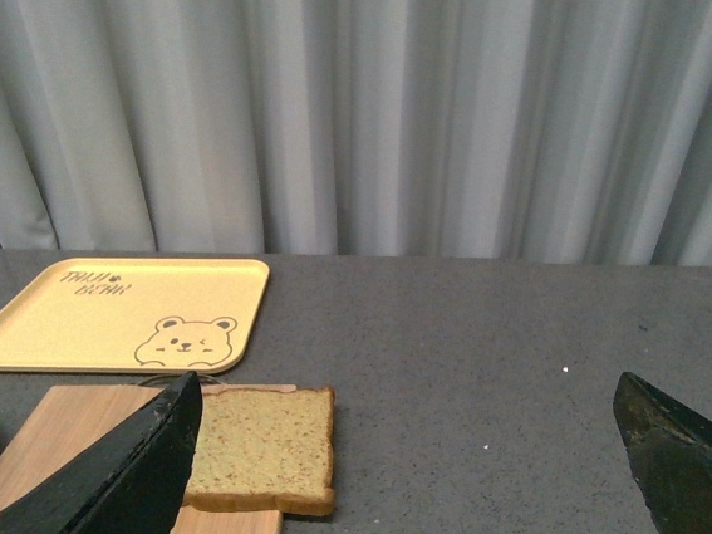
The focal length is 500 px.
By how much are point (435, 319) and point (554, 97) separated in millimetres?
342

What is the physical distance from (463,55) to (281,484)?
1.793 ft

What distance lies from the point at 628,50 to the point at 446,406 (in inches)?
18.64

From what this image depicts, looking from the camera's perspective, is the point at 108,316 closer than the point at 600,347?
No

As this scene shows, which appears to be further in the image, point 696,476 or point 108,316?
point 108,316

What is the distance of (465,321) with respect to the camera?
0.60 metres

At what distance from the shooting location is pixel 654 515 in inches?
3.45

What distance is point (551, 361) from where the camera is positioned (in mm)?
535

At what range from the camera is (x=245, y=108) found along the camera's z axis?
2.168ft

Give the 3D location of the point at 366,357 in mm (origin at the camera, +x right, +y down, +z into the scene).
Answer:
(11, 98, 541)

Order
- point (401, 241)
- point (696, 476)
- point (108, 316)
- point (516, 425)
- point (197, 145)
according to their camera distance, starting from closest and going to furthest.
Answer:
point (696, 476) < point (516, 425) < point (108, 316) < point (197, 145) < point (401, 241)

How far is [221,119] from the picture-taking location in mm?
648

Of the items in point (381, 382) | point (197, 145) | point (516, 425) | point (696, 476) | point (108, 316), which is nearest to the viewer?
point (696, 476)

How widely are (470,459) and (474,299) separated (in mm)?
257

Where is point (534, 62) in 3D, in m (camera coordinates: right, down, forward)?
(0.222, -0.254, 0.619)

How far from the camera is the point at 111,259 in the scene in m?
0.71

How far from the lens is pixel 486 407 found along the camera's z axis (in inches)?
18.72

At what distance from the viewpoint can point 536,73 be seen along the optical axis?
0.63 metres

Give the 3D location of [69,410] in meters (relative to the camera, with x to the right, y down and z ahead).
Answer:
(-0.263, 0.132, 0.455)

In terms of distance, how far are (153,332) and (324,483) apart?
307 mm

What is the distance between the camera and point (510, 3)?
0.58 meters

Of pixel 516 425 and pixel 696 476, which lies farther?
pixel 516 425

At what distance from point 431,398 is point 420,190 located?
0.34 meters
